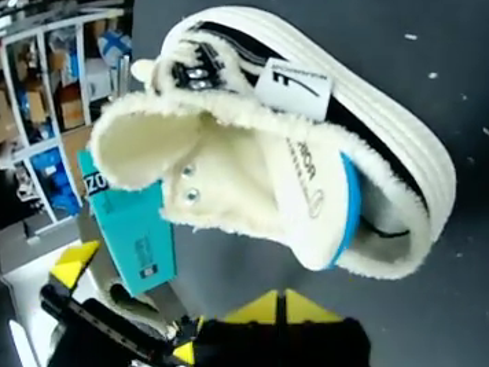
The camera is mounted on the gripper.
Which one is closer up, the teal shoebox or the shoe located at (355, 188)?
the shoe
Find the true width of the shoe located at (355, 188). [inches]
around 4.6 inches
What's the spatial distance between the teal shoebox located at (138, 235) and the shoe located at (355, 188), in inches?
around 20.8 inches
